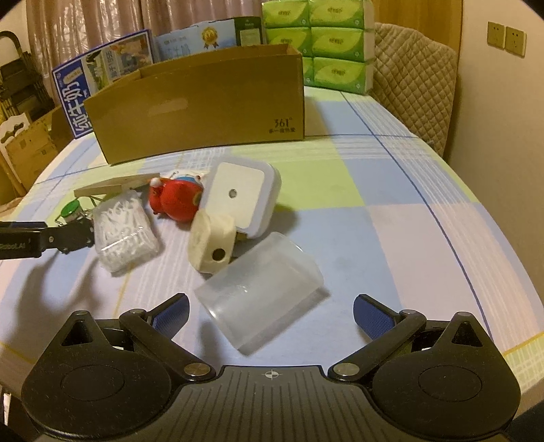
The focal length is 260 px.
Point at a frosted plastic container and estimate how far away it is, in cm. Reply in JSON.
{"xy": [262, 292], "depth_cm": 16.0}
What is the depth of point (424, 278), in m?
0.177
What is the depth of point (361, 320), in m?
0.120
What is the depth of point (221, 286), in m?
0.164
